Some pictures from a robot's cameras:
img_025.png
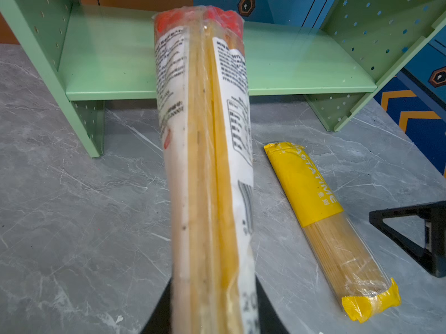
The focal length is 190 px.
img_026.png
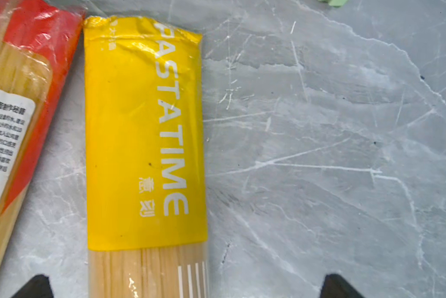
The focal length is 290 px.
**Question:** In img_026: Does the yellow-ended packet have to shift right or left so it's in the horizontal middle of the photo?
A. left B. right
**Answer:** B

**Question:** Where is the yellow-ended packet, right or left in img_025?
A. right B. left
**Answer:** A

